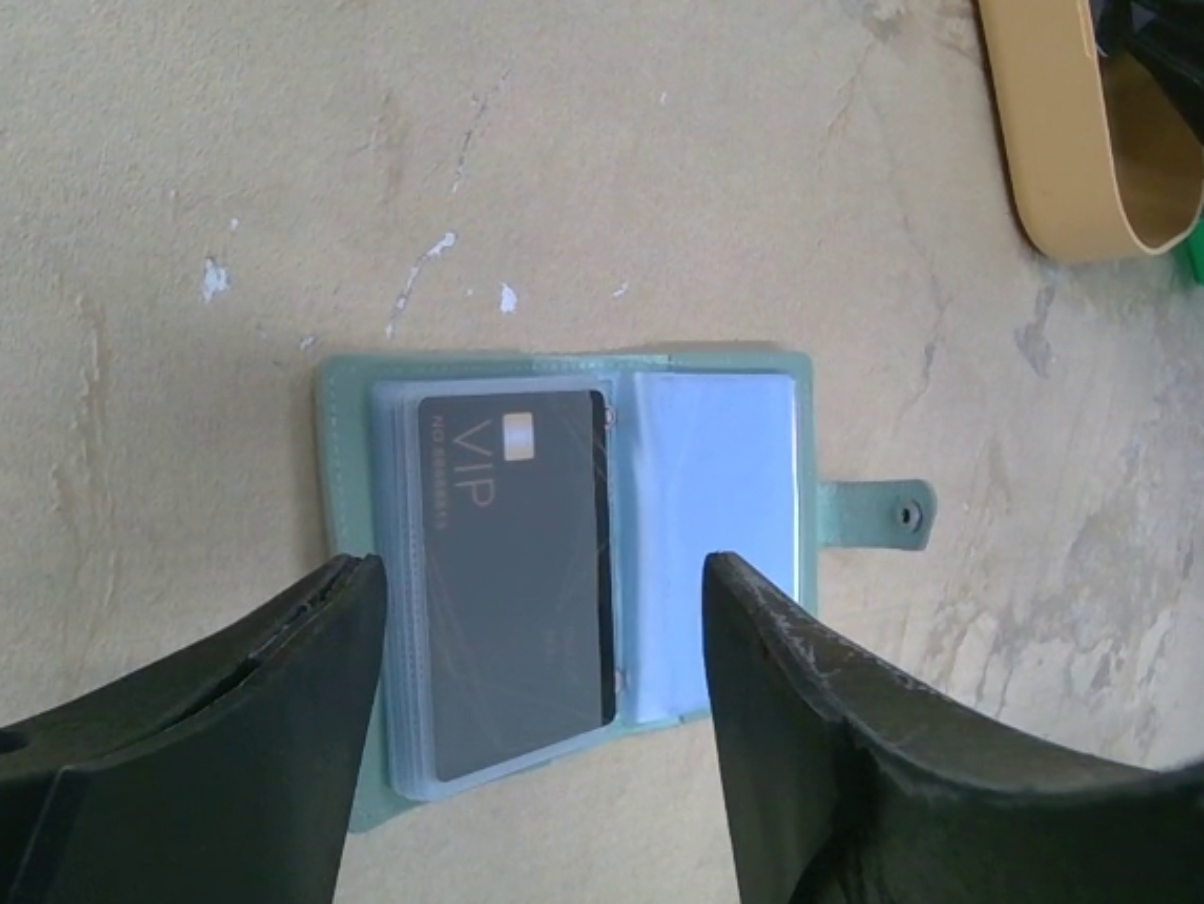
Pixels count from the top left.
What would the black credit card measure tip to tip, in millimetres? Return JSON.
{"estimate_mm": 85}
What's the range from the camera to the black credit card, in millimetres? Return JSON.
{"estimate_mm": 212}
